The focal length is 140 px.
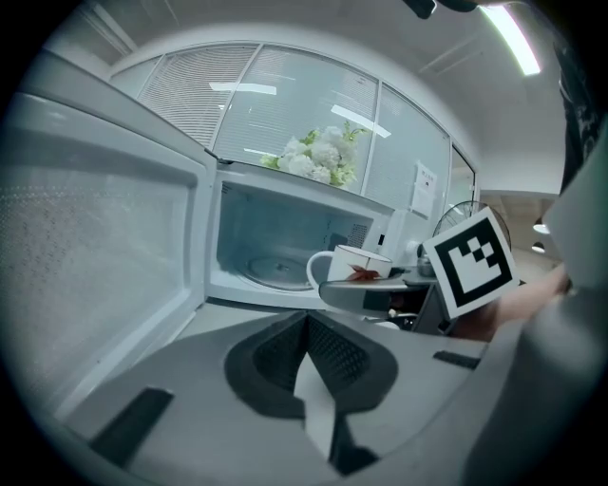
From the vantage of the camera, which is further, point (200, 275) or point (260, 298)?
point (260, 298)

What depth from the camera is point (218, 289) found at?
22.8 centimetres

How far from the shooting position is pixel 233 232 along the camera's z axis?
38.9cm

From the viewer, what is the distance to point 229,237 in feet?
1.153

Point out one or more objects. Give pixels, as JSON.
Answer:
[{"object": "glass turntable", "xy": [271, 272]}, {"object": "handle", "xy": [309, 269]}]

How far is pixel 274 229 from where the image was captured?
47.8cm

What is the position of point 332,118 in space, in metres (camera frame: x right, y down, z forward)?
(0.200, -0.882, 0.818)

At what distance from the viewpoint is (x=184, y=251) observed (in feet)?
0.516

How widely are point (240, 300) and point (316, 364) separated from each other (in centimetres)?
20.0

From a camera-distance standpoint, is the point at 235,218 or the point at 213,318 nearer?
the point at 213,318

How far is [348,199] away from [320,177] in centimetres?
6.2

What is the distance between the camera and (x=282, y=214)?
472 mm

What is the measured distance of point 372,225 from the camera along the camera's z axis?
0.868 feet

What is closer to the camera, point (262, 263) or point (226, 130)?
point (262, 263)

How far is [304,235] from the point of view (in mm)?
502

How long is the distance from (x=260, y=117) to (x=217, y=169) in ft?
3.027

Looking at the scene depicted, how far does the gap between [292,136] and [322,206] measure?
0.849m

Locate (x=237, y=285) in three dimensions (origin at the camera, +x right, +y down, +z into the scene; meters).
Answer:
(-0.125, 0.080, 0.245)
